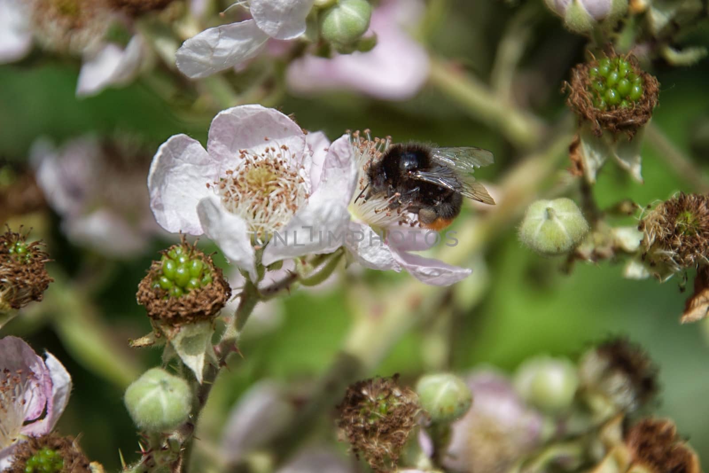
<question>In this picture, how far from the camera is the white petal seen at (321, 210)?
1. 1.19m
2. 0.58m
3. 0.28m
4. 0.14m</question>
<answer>4.</answer>
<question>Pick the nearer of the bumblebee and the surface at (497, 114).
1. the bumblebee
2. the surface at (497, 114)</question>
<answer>1.</answer>
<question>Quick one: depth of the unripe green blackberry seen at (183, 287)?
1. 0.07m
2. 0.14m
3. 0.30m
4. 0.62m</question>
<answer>2.</answer>
